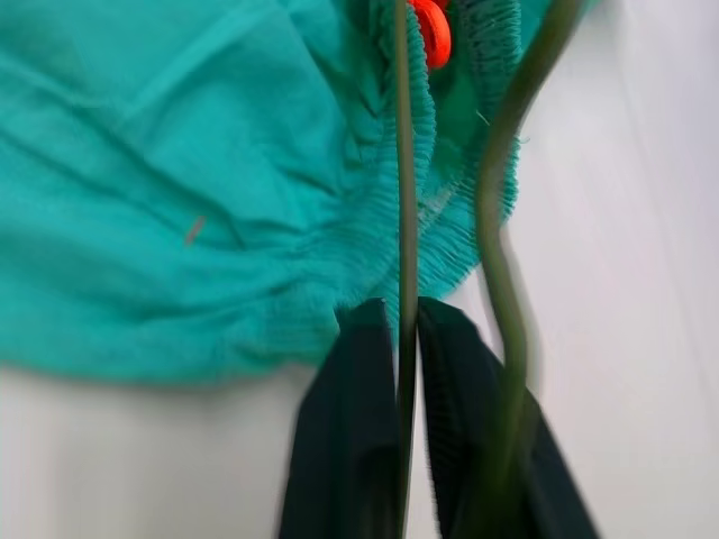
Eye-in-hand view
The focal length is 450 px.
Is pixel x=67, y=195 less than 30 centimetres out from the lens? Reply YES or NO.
YES
